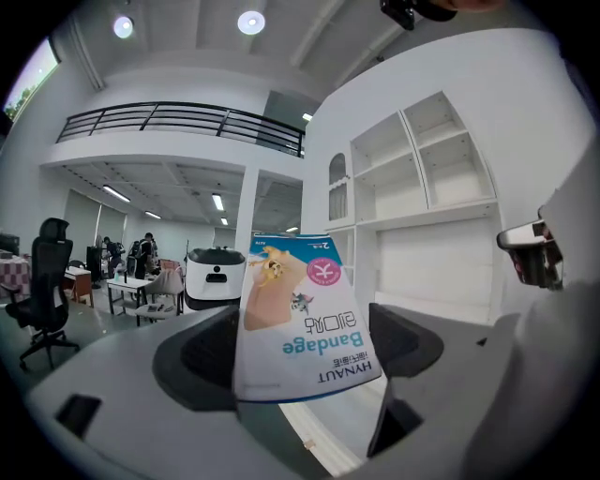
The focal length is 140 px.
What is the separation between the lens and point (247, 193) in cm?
190.4

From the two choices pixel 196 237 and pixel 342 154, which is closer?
pixel 342 154

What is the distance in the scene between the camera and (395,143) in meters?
0.793

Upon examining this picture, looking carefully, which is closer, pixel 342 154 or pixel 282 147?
pixel 342 154

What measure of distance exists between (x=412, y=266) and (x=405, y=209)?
36.0cm

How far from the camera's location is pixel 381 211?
0.919 meters

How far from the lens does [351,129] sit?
4.256 feet

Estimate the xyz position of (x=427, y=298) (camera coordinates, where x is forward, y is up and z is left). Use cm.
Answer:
(61.2, -34.7, -71.4)

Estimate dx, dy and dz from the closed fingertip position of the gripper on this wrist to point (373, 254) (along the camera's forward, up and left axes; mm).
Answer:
(772, -58, -472)

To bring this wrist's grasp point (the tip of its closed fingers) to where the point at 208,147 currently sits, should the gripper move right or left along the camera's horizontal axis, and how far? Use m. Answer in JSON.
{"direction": "left", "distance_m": 1.356}

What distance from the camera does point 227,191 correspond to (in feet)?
9.790

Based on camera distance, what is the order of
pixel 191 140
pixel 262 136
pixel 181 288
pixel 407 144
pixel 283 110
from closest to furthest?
pixel 407 144 → pixel 181 288 → pixel 191 140 → pixel 262 136 → pixel 283 110

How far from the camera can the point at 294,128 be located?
96.80 inches

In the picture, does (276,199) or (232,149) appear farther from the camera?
(276,199)

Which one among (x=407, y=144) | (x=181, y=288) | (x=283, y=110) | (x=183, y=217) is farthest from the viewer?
(x=183, y=217)

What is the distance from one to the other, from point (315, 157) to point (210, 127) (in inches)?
74.28

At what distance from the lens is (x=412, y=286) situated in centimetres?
71.6

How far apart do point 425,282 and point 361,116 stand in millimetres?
1625

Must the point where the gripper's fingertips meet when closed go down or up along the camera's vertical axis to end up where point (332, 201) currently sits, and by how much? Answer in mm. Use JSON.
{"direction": "up", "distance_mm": 325}

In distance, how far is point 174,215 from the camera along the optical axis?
12.472 feet

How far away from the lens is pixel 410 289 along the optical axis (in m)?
0.723

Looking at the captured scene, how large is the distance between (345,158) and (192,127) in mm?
2605

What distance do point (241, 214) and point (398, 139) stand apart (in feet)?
6.270

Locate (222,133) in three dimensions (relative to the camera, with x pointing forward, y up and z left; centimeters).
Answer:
(189.5, 177.9, 134.4)

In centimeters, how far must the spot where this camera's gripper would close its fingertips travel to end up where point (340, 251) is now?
100.3

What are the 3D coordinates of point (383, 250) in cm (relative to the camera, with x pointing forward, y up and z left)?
(93.4, -9.3, -59.2)

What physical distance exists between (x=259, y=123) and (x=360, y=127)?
2053mm
